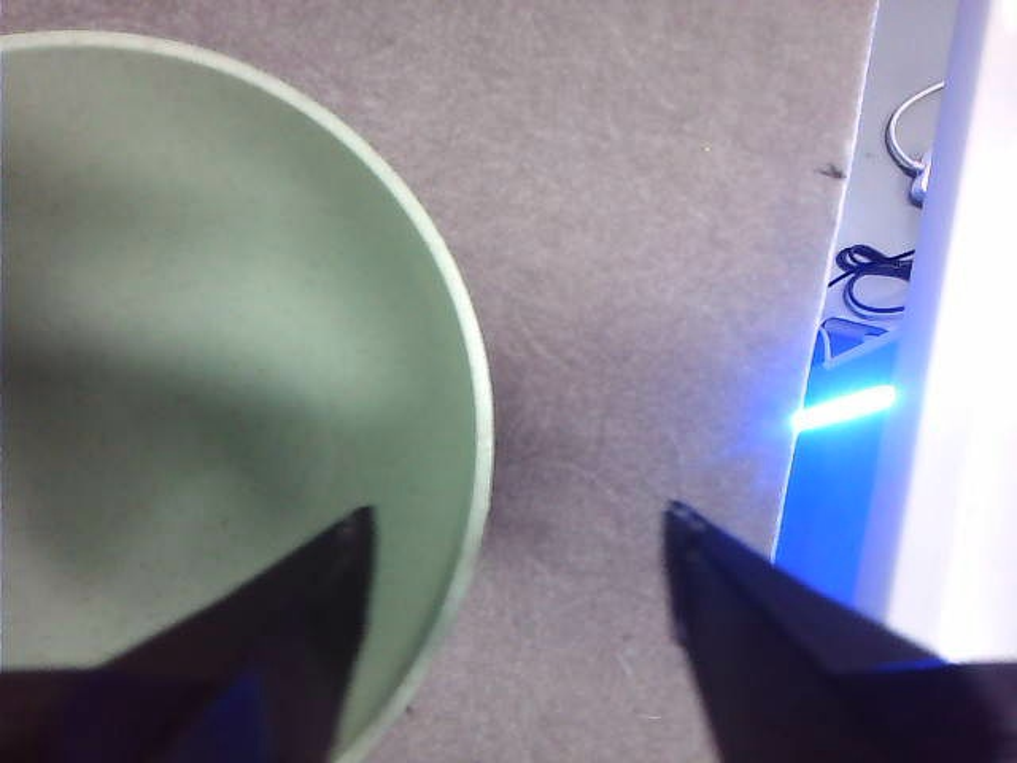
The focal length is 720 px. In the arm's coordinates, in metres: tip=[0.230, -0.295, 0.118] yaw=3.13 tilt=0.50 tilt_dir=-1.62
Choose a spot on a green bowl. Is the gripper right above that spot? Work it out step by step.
Green bowl: at (208, 364)
Spot straight below the gripper: (516, 508)
Gap right in the picture ≈ -0.094 m
Gap up in the picture ≈ 0.045 m
Picture right, in the arm's axes = (cos(yaw), sin(yaw)) = (cos(3.13), sin(3.13)) = (-1.000, 0.012)
Picture up, in the arm's axes = (-sin(yaw), cos(yaw)) = (-0.012, -1.000)
Move = gap right * picture right + gap up * picture up = -0.094 * (-1.000, 0.012) + 0.045 * (-0.012, -1.000) = (0.093, -0.046) m
New position = tip + move = (0.230, -0.295) + (0.093, -0.046) = (0.323, -0.341) m
Distance to move = sqrt(0.093^2 + (-0.046)^2) = 0.104 m
Lined up (within 0.02 m)? 0.104 >= 0.02, so no
